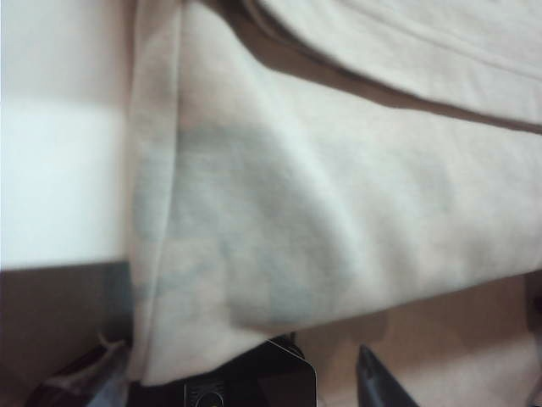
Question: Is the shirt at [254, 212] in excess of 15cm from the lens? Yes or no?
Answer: No

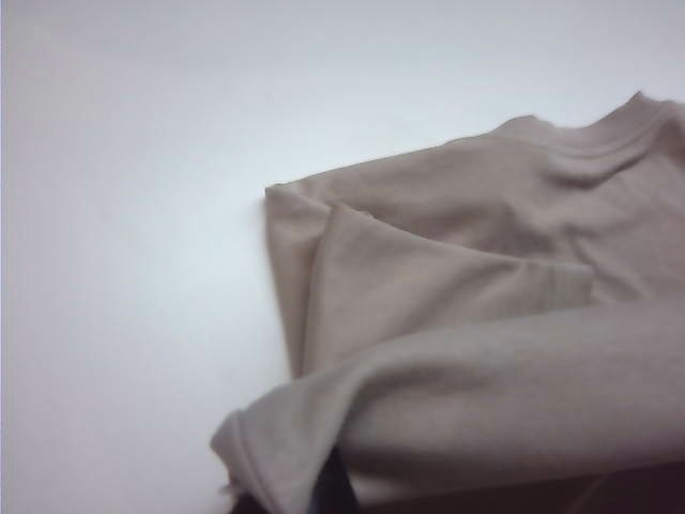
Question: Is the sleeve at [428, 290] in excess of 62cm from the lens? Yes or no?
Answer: No

